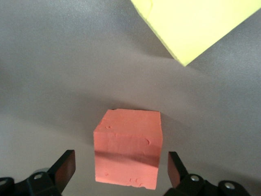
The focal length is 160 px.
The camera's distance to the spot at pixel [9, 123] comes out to 0.224 m.
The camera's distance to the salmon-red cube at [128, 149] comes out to 0.141 m.
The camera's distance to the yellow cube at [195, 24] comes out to 0.102 m.
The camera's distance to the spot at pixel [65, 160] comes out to 0.129 m.
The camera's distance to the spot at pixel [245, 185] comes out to 0.207 m.
